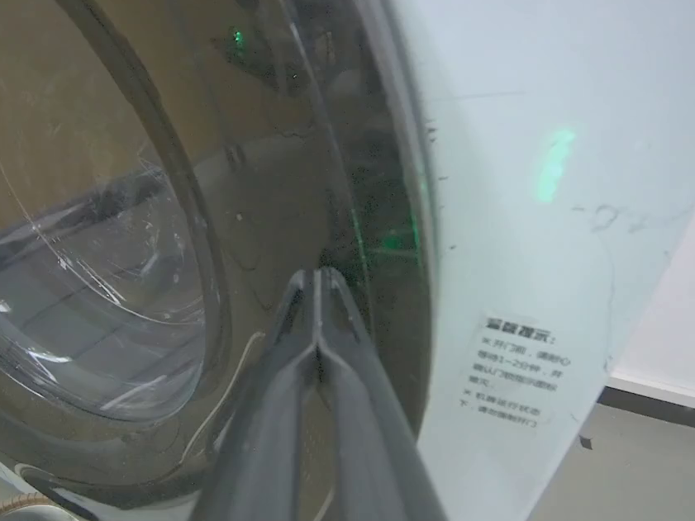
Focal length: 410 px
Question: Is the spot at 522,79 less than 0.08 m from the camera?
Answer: No.

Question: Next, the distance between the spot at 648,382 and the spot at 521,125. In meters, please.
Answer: Approximately 0.827 m.

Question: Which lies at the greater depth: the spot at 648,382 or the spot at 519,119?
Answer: The spot at 648,382.

